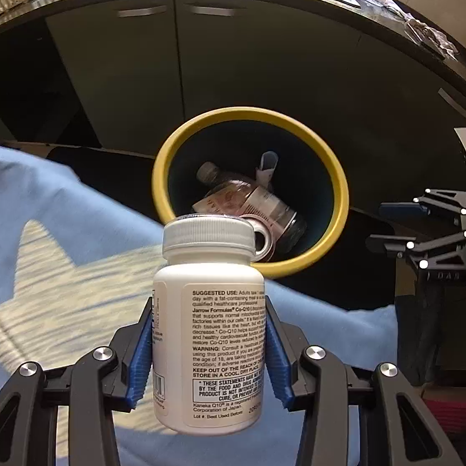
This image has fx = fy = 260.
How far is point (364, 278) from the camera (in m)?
0.879
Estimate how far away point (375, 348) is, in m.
0.172
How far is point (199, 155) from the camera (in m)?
0.351
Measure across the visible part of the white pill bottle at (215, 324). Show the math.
Actual size ≈ 4.1 cm
Edges: (153, 324), (265, 325)
Apparent size = sqrt((265 - 153)^2 + (325 - 324)^2) = 112 px
